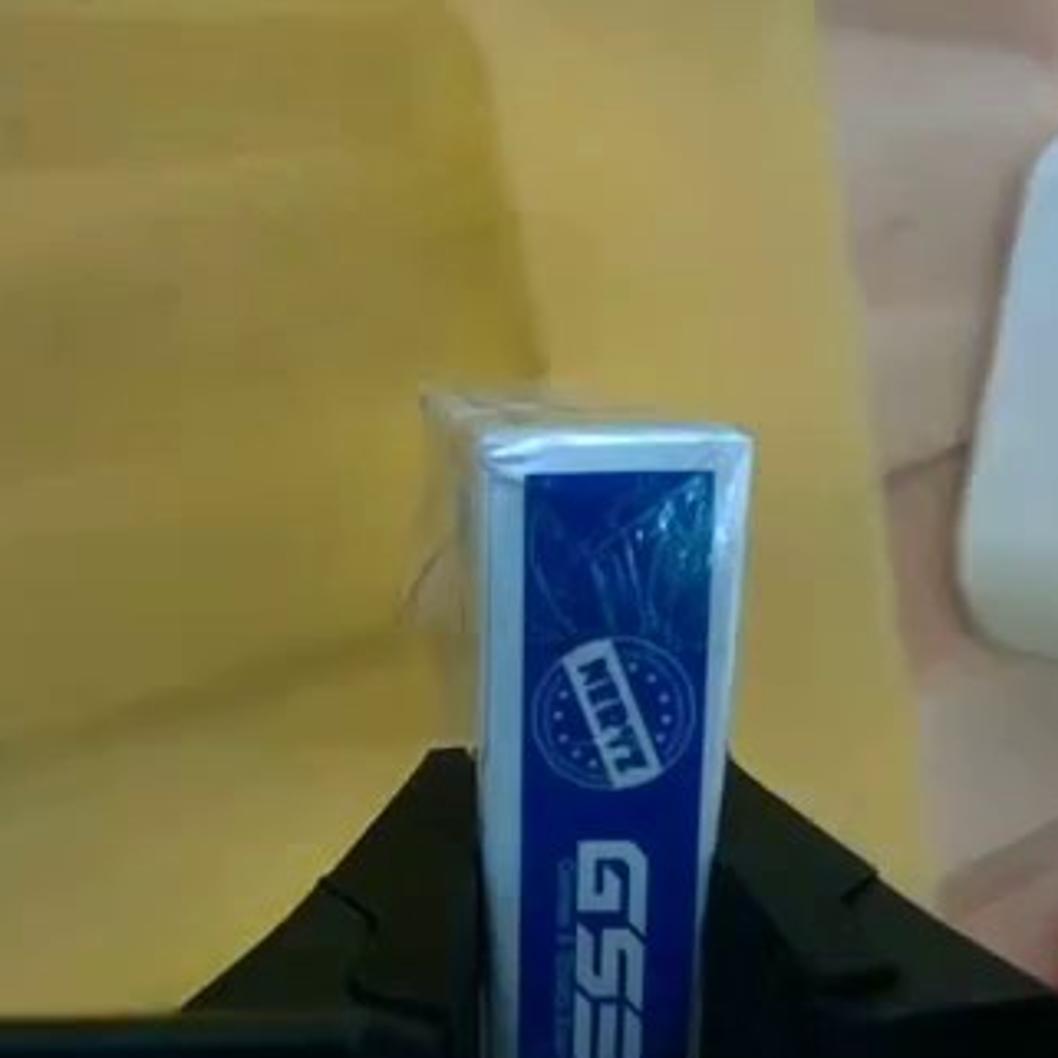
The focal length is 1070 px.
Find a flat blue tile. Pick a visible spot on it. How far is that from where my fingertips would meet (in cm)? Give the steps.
Where the fingertips would meet: pixel (553, 790), depth ≈ 11.0 cm
Flat blue tile: pixel (611, 627), depth ≈ 6.9 cm
Forward = object depth - fingertip depth = 6.9 - 11.0 = -4.1 cm
Right of the fingertips ≈ 0.0 cm
Down from the fingertips ≈ -1.7 cm
Total distance = √(forward² + right² + down²) = √((-4.1)² + 0.0² + (-1.7)²) = 4.4 cm
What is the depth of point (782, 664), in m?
0.221
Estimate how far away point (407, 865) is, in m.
0.077
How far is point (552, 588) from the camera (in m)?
0.068
